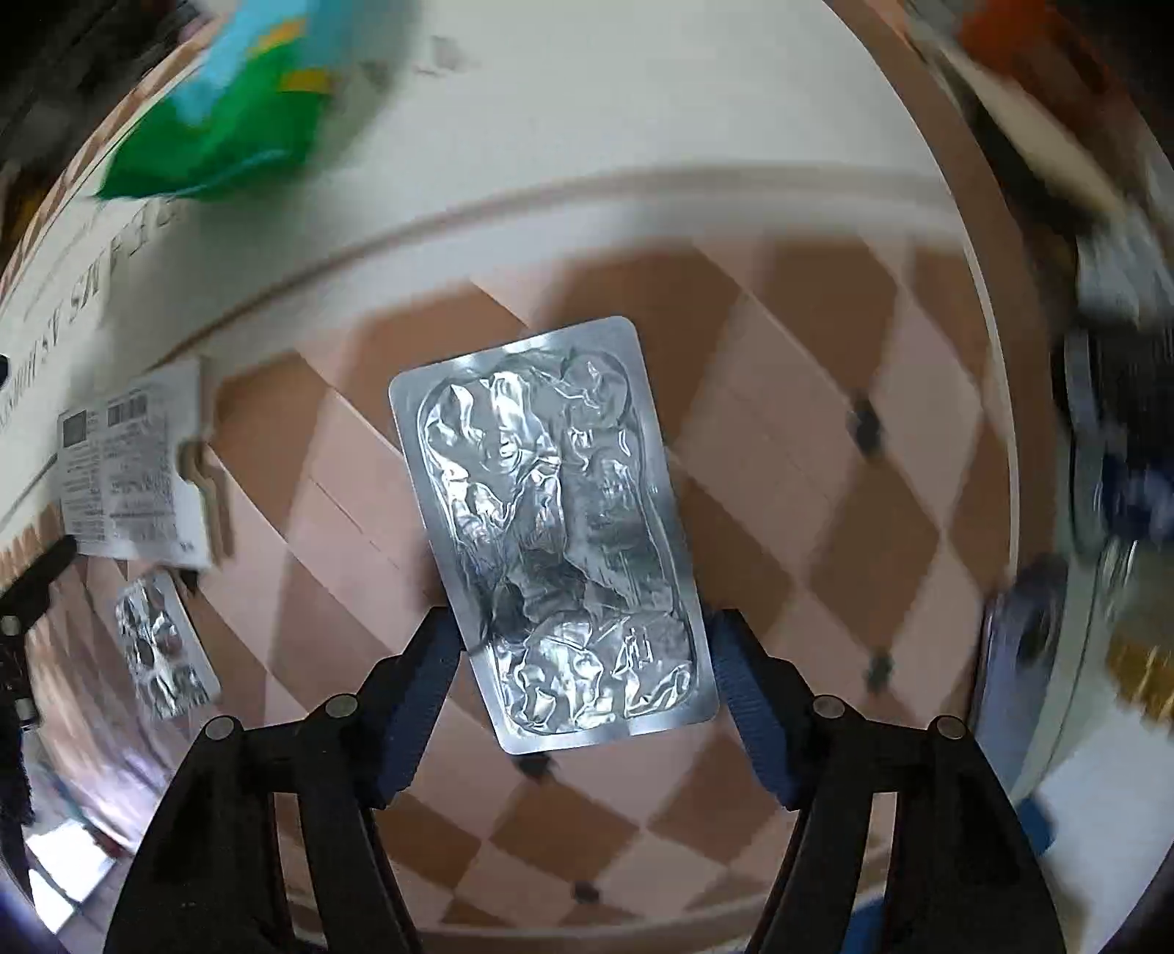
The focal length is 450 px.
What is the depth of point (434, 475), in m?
0.115
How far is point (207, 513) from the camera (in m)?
0.123
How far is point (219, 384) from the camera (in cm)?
11.8
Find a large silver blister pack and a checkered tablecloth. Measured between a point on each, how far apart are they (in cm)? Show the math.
Large silver blister pack: at (558, 529), depth ~ 11.7 cm
Checkered tablecloth: at (808, 456), depth ~ 12.0 cm
Offset across the image ~ 7.5 cm
Depth offset = 12.0 - 11.7 = 0.3 cm
Straight-line distance = sqrt(offset across the image**2 + depth offset**2) = sqrt(7.5**2 + 0.3**2) = 7.5 cm
